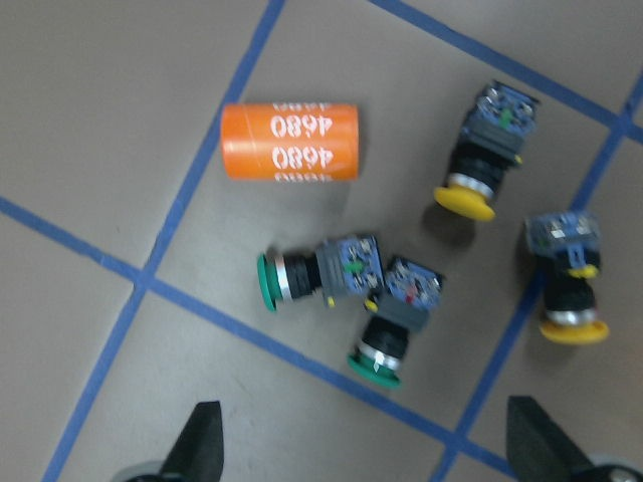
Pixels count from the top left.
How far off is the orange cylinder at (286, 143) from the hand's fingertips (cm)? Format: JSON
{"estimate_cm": 16.3}
